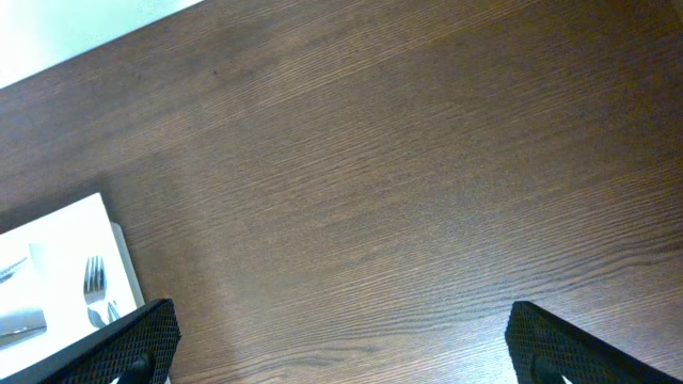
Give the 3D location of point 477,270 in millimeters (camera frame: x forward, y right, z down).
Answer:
(333, 134, 77)

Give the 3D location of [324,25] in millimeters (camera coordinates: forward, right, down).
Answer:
(371, -14, -178)

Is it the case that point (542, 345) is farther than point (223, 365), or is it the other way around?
point (223, 365)

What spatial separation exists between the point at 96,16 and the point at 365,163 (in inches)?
12.89

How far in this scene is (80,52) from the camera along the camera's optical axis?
0.41 m

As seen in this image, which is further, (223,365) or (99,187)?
(99,187)

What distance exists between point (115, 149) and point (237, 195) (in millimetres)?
157

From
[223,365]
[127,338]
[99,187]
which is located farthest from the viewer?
[99,187]

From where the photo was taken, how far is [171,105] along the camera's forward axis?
38.8 centimetres

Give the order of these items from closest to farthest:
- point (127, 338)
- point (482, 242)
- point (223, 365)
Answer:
point (127, 338), point (482, 242), point (223, 365)

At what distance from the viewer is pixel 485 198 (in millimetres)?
337

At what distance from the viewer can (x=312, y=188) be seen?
0.36 m

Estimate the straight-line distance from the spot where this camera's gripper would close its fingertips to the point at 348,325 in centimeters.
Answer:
27.0

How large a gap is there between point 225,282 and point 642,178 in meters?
0.42

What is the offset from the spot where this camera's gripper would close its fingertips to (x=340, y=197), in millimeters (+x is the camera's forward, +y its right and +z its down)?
(261, 3, -27)

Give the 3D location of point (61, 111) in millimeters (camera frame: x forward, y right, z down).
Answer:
(406, -328, -94)

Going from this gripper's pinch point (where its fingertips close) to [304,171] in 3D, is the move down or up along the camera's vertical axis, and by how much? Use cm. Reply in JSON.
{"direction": "up", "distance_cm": 5.5}

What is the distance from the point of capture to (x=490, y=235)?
0.33 meters

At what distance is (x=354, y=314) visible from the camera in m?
0.35

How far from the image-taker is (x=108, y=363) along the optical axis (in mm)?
68

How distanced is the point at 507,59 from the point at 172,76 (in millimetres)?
360

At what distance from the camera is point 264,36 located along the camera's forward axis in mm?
379

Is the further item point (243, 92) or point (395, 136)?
point (243, 92)

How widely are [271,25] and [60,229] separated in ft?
0.99

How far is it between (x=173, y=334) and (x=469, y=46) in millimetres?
362

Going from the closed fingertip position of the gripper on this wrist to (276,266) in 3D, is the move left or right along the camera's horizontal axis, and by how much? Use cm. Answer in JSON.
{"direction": "left", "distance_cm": 6.4}

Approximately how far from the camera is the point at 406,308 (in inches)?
13.37
